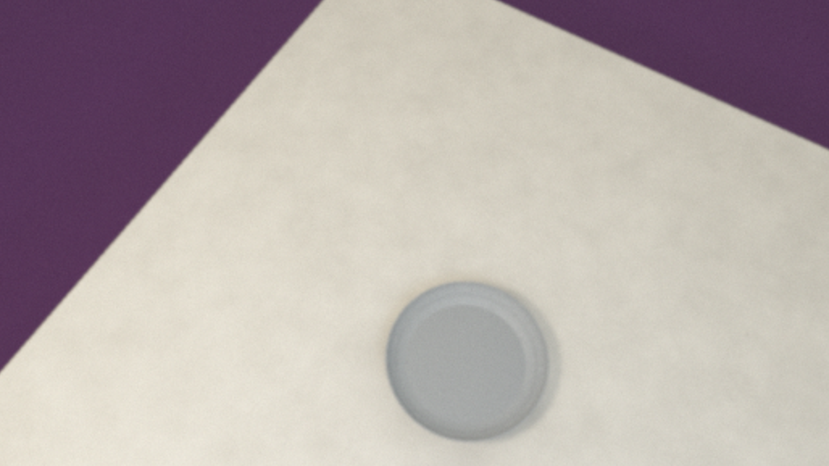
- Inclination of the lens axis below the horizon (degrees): 64
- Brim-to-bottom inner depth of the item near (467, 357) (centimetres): 1.9
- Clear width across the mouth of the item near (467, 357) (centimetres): 19.6
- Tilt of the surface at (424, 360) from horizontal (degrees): 0
